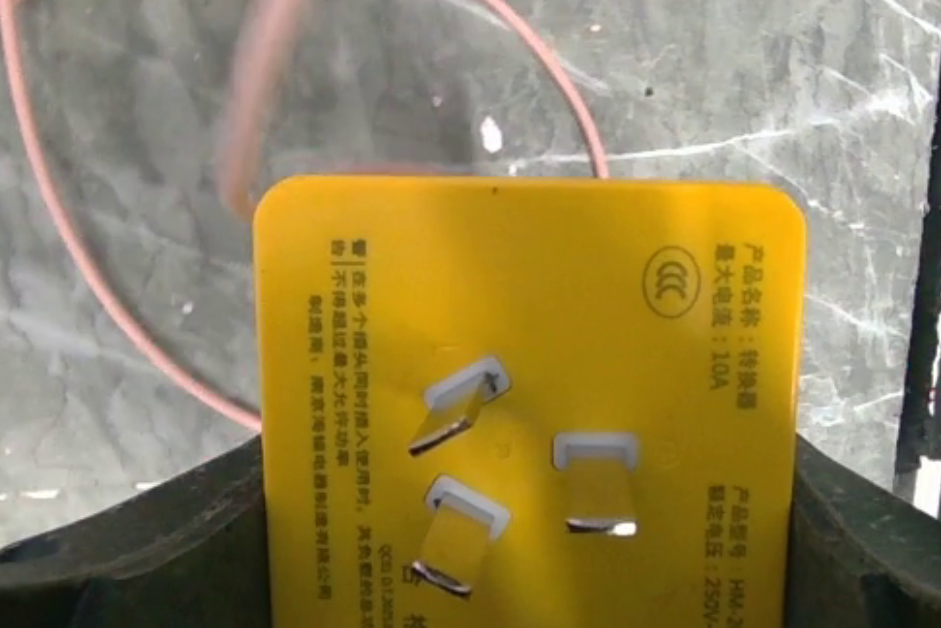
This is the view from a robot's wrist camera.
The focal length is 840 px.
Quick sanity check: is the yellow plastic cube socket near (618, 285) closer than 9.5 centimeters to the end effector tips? Yep
